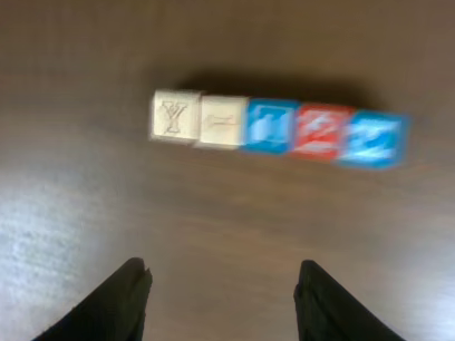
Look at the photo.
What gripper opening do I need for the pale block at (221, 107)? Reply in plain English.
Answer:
From the image, the width of the pale block at (221, 107) is estimated at 2.7 cm.
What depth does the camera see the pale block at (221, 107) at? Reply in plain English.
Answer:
The depth at the pale block at (221, 107) is 22.8 cm.
